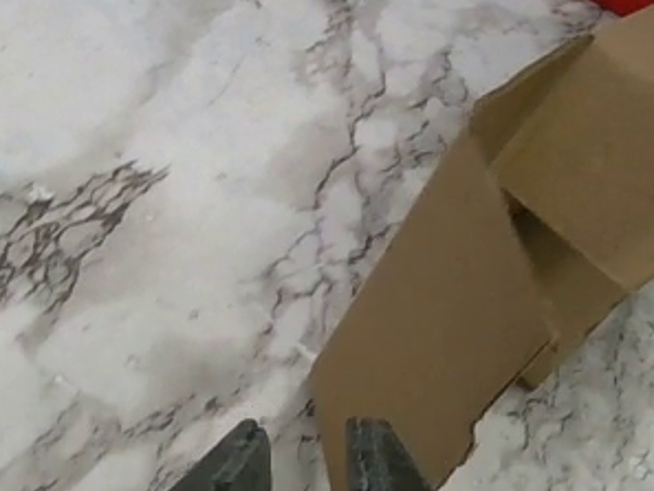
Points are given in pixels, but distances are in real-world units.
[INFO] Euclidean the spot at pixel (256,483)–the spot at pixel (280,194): 15.5 cm.
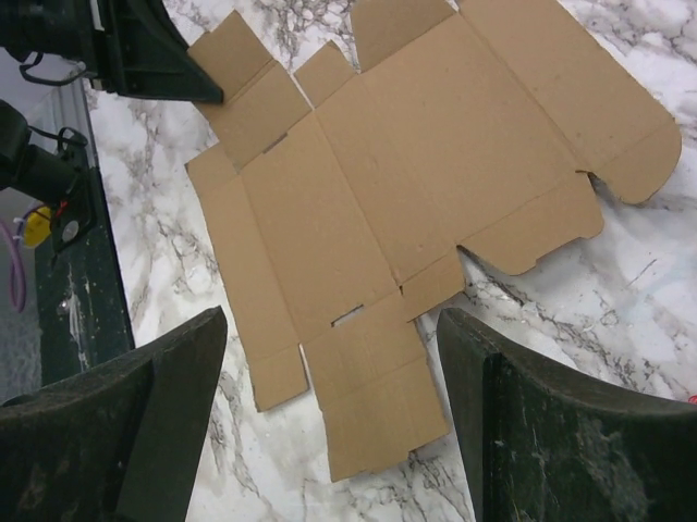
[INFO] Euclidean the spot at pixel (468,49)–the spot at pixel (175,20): 50.3 cm.
